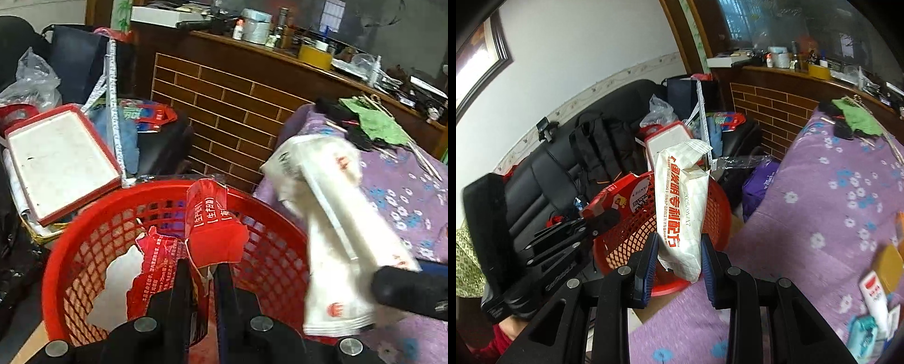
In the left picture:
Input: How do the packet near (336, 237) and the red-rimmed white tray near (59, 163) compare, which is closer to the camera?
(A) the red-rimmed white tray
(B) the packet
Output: (B)
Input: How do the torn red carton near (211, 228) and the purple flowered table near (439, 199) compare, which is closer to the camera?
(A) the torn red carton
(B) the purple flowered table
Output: (A)
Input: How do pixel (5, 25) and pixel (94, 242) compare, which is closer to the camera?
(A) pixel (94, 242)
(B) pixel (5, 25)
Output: (A)
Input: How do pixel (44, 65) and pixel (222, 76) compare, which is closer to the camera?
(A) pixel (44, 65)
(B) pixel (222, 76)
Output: (A)
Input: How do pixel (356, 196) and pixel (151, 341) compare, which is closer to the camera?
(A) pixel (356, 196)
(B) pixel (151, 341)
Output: (B)
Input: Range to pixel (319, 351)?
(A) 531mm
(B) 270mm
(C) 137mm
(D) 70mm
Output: (D)
